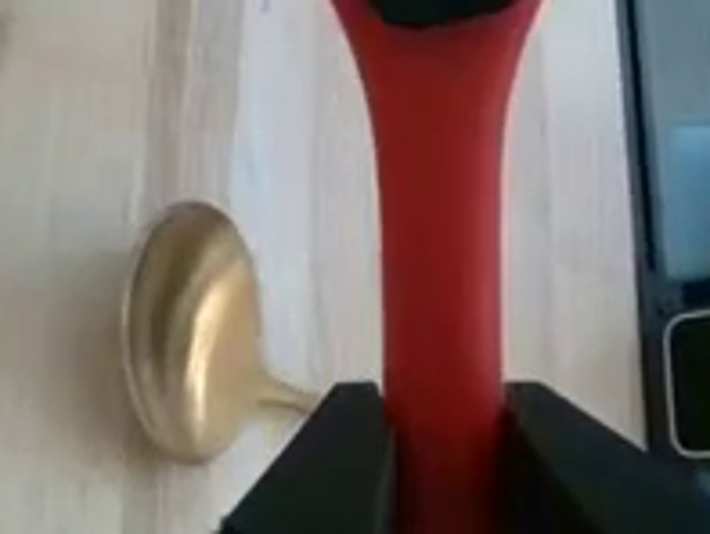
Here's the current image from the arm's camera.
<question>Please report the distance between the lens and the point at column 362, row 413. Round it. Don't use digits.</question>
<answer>Ten centimetres</answer>
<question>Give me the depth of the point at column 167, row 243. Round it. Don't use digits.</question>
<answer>Twenty-two centimetres</answer>
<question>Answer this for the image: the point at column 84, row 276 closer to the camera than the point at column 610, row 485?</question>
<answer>No</answer>
